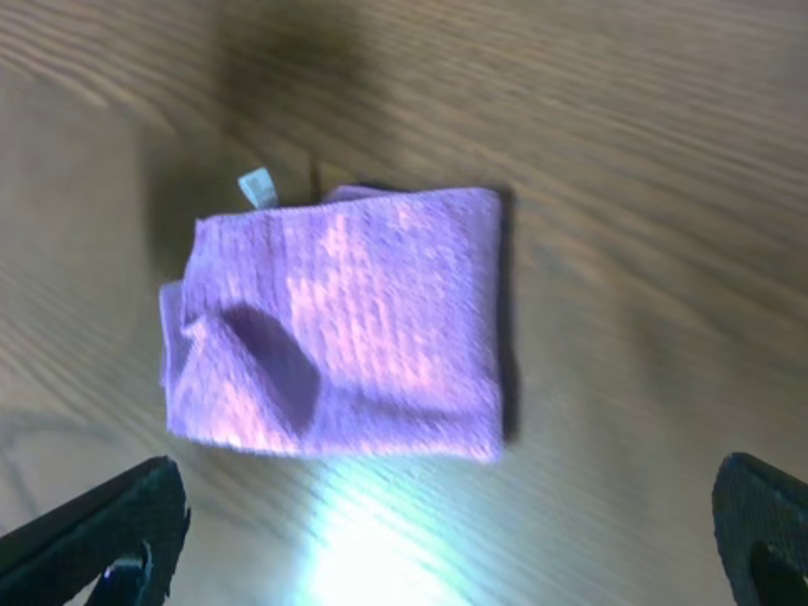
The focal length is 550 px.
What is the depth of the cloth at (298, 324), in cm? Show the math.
Real size ≈ 16.4 cm
Opposite edges: (162, 324), (495, 324)
Size in pixels = 495 - 162 = 333 px
Distance from the camera = focal length * real size / size in pixels = 550 * 16.4 / 333 = 27.1 cm
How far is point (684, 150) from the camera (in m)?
0.27
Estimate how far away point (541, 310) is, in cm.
27.2
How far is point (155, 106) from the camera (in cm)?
35.6
